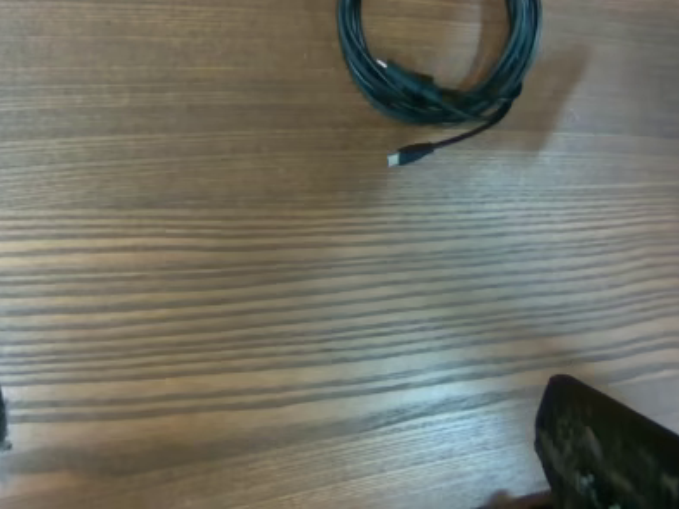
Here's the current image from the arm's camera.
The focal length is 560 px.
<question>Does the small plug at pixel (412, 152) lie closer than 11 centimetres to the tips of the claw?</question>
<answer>No.</answer>
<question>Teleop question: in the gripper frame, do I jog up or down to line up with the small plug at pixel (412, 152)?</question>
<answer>Down.</answer>
